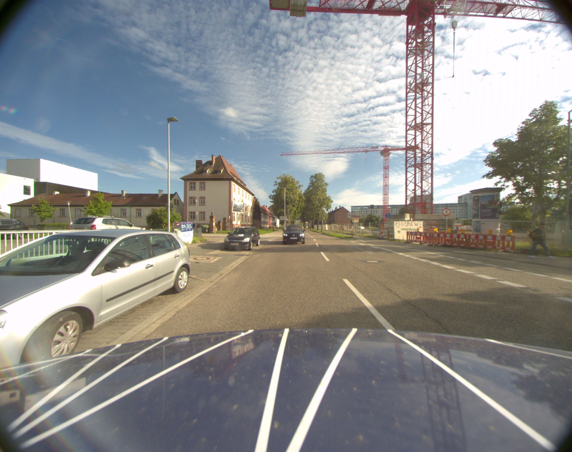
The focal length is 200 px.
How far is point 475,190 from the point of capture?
559 inches

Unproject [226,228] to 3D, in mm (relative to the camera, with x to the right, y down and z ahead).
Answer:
(-12141, 21, 40472)

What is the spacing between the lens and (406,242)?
17.7 meters

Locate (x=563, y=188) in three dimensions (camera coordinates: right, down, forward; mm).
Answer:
(17582, -2503, 12784)

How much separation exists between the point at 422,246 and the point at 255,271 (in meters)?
13.8

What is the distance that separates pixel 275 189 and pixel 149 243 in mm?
41777

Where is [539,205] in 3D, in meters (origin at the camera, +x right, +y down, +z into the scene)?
(16.61, -1.48, 13.21)

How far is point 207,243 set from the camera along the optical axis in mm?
16093

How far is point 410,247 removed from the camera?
14666 mm

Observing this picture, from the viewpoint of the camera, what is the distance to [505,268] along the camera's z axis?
23.9 feet

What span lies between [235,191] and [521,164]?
43.7m

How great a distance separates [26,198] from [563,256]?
95522 millimetres

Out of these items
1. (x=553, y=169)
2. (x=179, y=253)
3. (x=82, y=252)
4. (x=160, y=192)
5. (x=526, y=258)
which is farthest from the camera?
(x=160, y=192)

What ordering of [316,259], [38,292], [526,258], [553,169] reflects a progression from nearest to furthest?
[38,292]
[316,259]
[526,258]
[553,169]

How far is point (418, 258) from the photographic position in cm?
916

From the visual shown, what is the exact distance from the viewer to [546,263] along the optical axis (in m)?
8.55

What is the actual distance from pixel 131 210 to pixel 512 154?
59.4 m

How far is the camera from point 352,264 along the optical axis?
7.95 meters

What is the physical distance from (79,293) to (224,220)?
129ft

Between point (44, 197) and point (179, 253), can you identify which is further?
point (44, 197)

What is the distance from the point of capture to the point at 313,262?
8.78m
